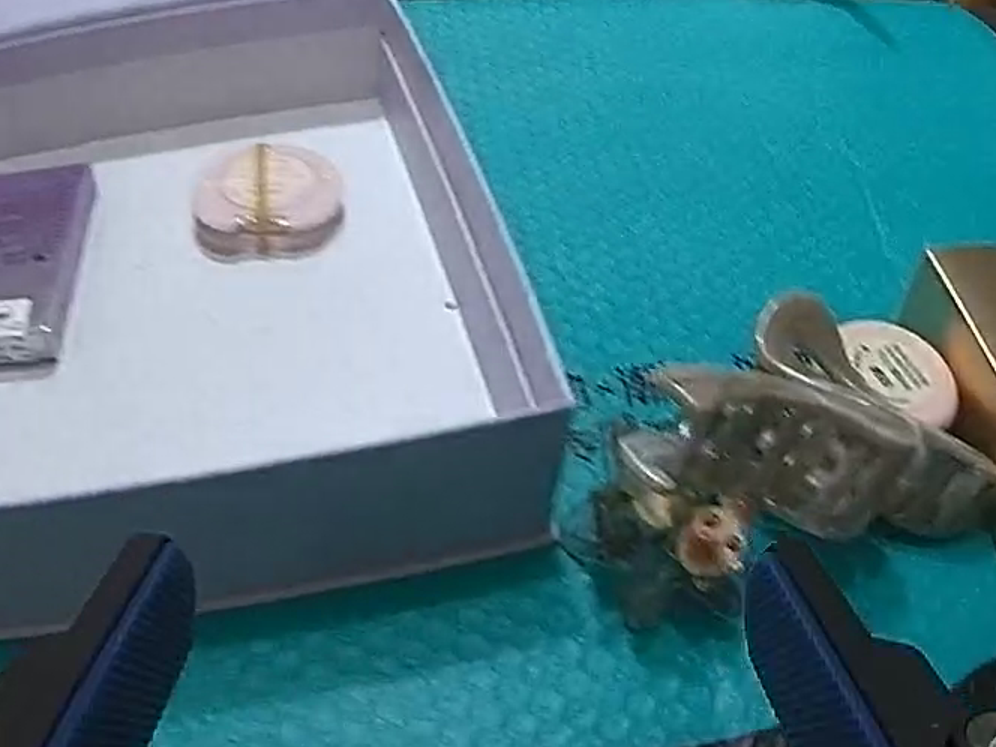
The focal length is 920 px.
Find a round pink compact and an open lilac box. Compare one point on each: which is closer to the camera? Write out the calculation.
Round pink compact: at (269, 201), depth: about 31.8 cm
Open lilac box: at (141, 390), depth: about 27.5 cm
Compare the depths: 27.5 < 31.8
Closer: open lilac box
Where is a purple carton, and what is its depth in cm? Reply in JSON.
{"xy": [11, 264], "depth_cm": 28.9}
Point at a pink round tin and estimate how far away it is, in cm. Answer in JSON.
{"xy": [894, 359], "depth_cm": 26.5}
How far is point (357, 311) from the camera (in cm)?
30.1
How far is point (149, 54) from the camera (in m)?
0.343
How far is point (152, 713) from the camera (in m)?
0.096
